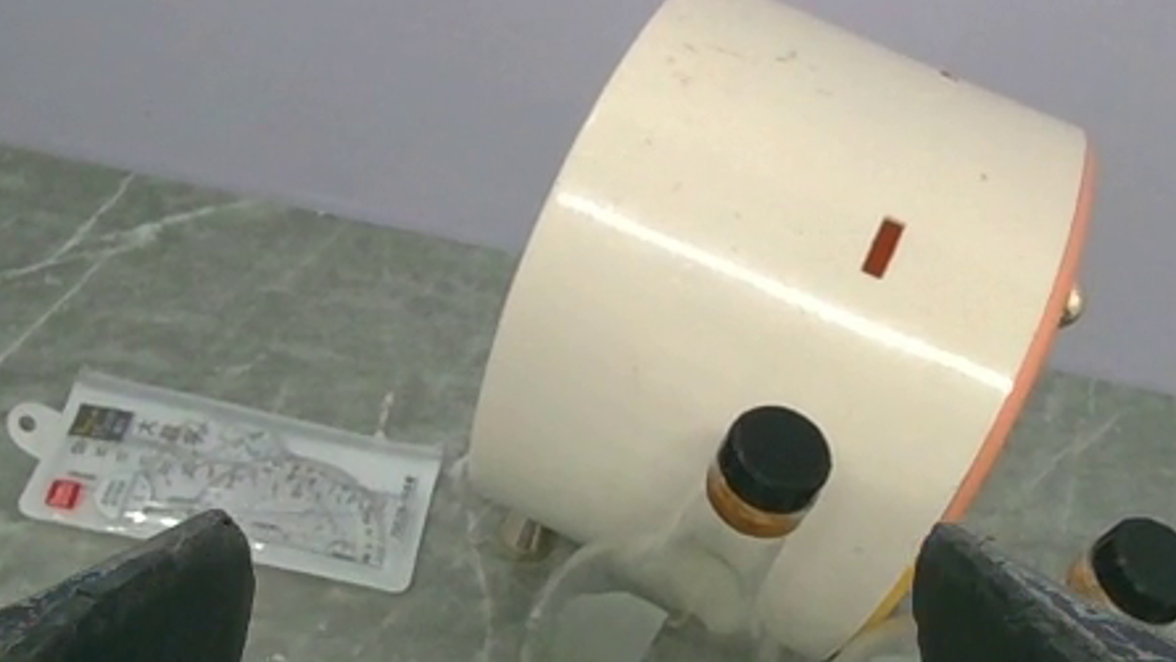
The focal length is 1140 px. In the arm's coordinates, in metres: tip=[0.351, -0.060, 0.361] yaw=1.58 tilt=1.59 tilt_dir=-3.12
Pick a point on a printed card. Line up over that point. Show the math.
Printed card: pixel (228, 473)
Spot straight below the gripper: below the picture
Error right in the picture ~ -0.100 m
Error up in the picture ~ 0.233 m
Picture right, in the arm's axes = (cos(yaw), sin(yaw)) = (cos(1.58), sin(1.58)) = (-0.009, 1.000)
Picture up, in the arm's axes = (-sin(yaw), cos(yaw)) = (-1.000, -0.009)
Move = error right * picture right + error up * picture up = -0.100 * (-0.009, 1.000) + 0.233 * (-1.000, -0.009) = (-0.232, -0.102) m
Goal = tip + move = (0.351, -0.060) + (-0.232, -0.102) = (0.119, -0.162) m
Length of the move = sqrt((-0.232)**2 + (-0.102)**2) = 0.253 m
Lined up before moving (within 0.02 m)? 0.253 >= 0.02, so no
